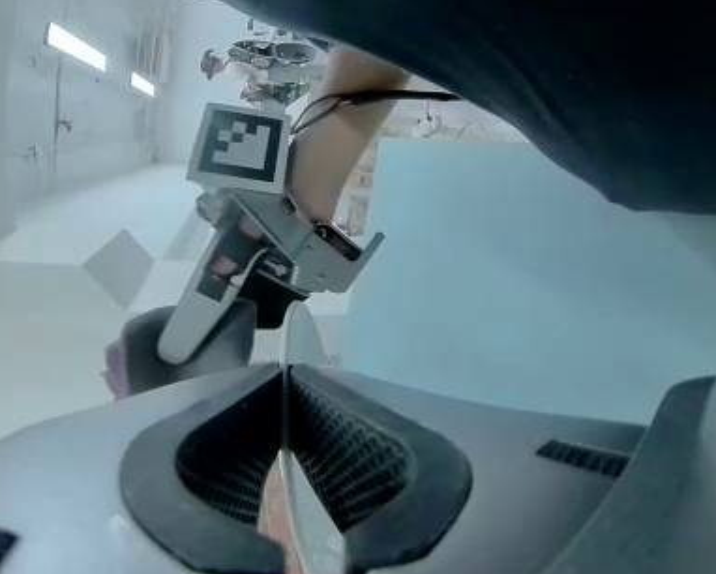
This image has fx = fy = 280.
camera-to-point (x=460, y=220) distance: 51.2 centimeters.
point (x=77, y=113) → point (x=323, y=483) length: 400.7 centimeters.
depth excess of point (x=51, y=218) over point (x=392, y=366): 55.0 centimeters.
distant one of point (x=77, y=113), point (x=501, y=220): Point (x=77, y=113).
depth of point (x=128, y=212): 162.0 centimeters.
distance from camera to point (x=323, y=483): 9.6 centimeters.
